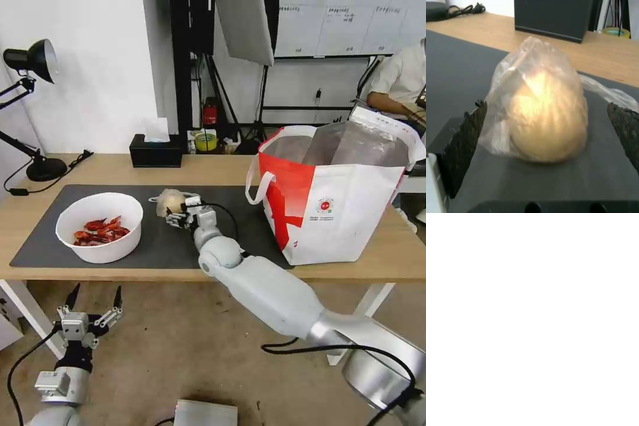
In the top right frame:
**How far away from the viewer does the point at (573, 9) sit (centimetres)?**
The camera is 35.5 cm from the point at (573, 9).

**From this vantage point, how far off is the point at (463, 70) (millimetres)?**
The camera is 264 mm from the point at (463, 70).

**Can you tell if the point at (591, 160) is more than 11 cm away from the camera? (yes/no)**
yes

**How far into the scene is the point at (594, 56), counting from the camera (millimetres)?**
The point at (594, 56) sits about 325 mm away.

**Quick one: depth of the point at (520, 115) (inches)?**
The point at (520, 115) sits about 5.1 in away.

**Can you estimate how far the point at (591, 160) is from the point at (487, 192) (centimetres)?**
Around 10.2 cm, point to point.

